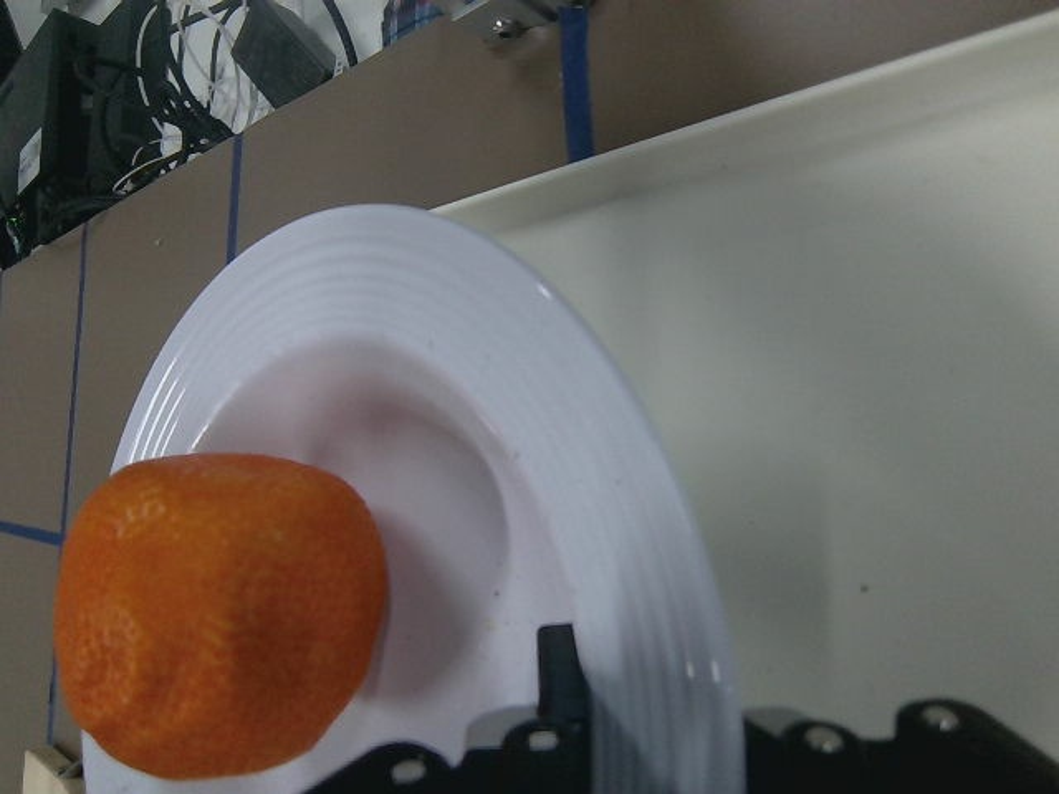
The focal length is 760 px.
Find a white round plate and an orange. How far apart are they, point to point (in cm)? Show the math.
White round plate: pixel (376, 346), depth ≈ 15.6 cm
Orange: pixel (222, 594), depth ≈ 15.5 cm
Gap across the image ≈ 5.9 cm
Depth gap = 15.6 − 15.5 = 0.1 cm
Distance = √(gap across the image² + depth gap²) = √(5.9² + 0.1²) = 5.9 cm
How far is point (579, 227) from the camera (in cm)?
24.1
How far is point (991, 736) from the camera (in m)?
0.106
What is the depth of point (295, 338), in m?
0.171
